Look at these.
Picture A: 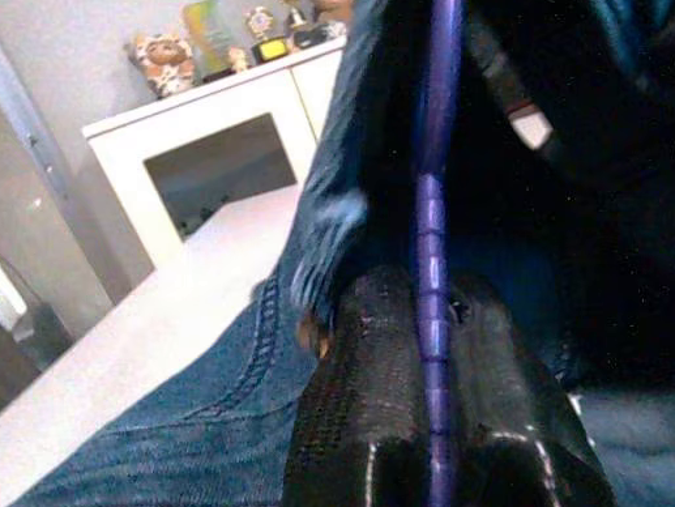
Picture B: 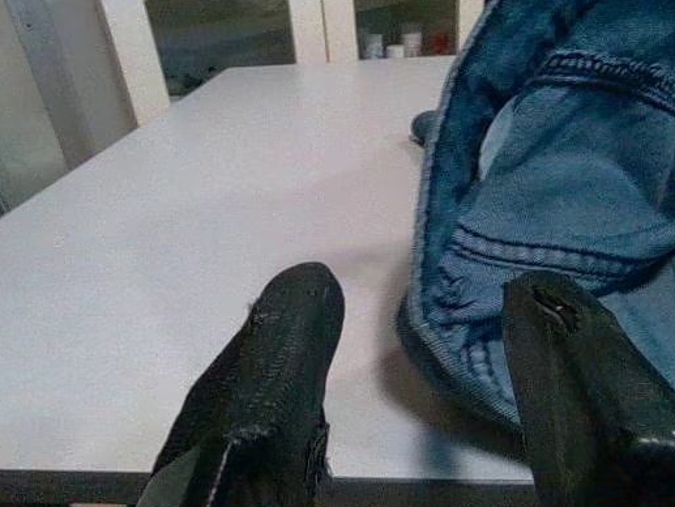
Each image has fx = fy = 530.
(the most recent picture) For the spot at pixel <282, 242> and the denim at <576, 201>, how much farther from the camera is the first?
0.102 m

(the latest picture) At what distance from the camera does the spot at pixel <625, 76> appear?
0.194 m

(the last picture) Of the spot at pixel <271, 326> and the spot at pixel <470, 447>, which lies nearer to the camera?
the spot at pixel <271, 326>

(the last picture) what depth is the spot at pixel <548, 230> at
0.197 m

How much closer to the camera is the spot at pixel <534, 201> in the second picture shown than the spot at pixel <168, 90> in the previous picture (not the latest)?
0.930 m

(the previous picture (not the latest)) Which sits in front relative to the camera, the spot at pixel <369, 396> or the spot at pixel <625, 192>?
the spot at pixel <369, 396>

